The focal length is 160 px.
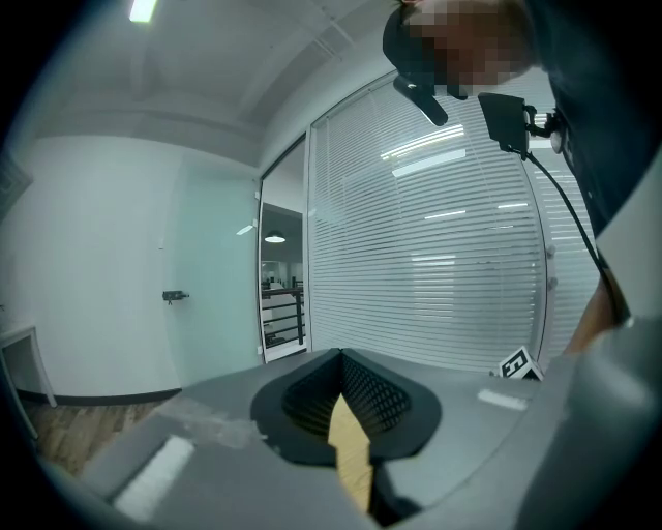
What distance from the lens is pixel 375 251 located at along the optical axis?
0.70 m

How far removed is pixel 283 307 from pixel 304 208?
65.75 inches

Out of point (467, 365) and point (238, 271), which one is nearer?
point (467, 365)

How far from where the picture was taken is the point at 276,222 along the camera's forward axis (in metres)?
2.10

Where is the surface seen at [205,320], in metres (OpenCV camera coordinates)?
(-1.238, 0.481, 1.171)

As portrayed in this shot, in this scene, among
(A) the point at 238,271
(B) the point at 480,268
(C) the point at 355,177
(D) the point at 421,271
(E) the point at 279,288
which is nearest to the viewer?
(B) the point at 480,268

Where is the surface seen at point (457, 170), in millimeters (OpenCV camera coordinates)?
(463, -382, 456)

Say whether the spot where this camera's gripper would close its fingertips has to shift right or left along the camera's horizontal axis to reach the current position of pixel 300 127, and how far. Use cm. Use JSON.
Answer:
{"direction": "left", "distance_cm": 32.6}

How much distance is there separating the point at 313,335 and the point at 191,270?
1.25 m

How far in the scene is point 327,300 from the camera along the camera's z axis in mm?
867

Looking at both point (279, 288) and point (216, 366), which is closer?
point (216, 366)

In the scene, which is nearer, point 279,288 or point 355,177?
point 355,177

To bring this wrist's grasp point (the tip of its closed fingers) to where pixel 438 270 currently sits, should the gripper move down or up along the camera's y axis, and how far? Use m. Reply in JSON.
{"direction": "up", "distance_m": 0.047}

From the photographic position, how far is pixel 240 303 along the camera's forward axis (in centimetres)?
144.6

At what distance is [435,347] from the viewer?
52.1 centimetres

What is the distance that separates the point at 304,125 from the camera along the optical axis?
3.350 ft

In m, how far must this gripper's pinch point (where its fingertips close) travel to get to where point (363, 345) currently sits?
0.70

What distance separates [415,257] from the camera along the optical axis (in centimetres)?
58.8

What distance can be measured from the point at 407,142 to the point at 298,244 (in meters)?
2.01

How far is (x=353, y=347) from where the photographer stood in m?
0.76

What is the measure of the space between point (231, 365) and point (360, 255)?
5.606ft

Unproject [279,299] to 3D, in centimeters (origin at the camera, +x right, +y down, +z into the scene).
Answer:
(-82.9, 44.0, 214.6)

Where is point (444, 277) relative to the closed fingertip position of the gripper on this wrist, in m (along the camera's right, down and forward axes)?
(0.386, -0.021, 0.404)

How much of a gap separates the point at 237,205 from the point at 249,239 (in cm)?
39.8

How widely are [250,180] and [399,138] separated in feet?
5.45

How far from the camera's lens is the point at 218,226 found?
1307 mm

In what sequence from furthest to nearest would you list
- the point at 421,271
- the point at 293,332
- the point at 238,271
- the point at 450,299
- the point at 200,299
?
1. the point at 293,332
2. the point at 238,271
3. the point at 200,299
4. the point at 421,271
5. the point at 450,299
